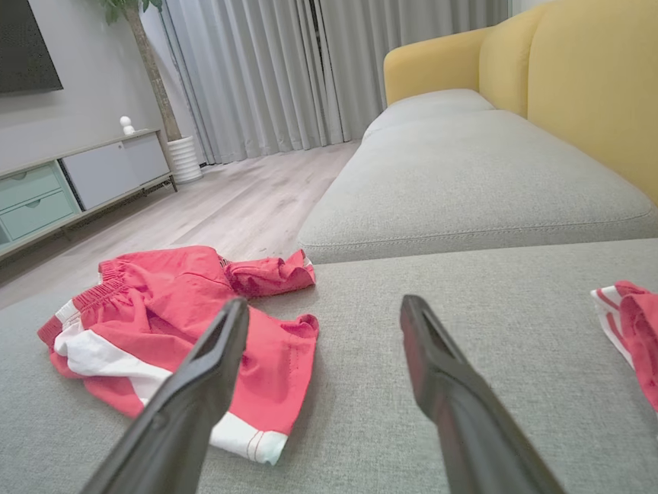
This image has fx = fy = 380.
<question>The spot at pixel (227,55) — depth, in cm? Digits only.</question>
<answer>359.2</answer>
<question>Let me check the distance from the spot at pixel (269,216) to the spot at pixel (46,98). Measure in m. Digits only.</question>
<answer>1.760</answer>
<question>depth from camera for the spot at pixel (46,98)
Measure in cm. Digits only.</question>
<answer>239.2</answer>
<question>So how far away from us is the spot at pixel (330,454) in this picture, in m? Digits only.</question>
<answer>0.192</answer>
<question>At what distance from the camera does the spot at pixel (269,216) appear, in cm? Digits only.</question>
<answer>195.0</answer>
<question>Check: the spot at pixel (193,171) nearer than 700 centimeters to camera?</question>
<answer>yes</answer>
